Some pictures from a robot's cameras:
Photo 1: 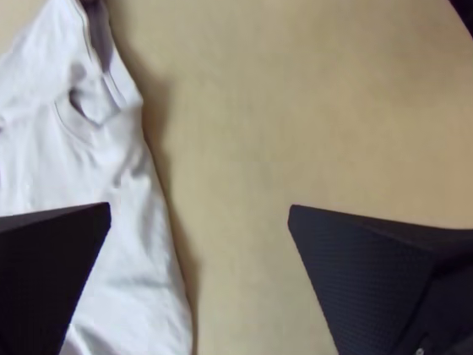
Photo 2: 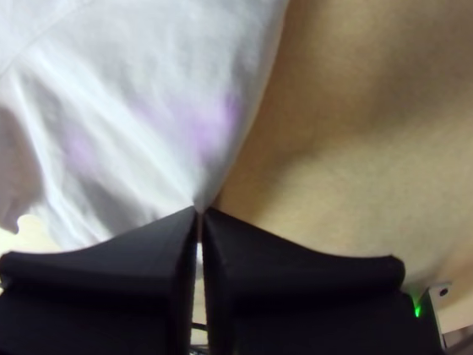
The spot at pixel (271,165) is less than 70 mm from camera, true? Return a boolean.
false

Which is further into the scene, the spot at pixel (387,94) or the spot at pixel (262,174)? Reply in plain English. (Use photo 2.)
Between the spot at pixel (387,94) and the spot at pixel (262,174), the object deeper in the scene is the spot at pixel (262,174).

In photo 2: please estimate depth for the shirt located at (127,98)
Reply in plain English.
The camera is separated from the shirt located at (127,98) by 105 mm.

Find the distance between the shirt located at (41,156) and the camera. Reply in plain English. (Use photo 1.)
The distance between the lens and the shirt located at (41,156) is 244 mm.

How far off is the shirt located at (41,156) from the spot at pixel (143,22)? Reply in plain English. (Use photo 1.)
The actual distance between the spot at pixel (143,22) and the shirt located at (41,156) is close to 169 mm.

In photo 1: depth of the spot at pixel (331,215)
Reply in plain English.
The range from the camera to the spot at pixel (331,215) is 86 mm.

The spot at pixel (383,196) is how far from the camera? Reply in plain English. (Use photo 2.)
The distance between the lens and the spot at pixel (383,196) is 129 mm.

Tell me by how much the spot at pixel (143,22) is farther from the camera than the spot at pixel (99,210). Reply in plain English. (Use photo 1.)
With the spot at pixel (99,210) set to zero depth, the spot at pixel (143,22) sits at 140 mm.

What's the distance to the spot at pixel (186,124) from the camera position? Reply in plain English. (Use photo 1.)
The z-distance from the camera to the spot at pixel (186,124) is 223 mm.

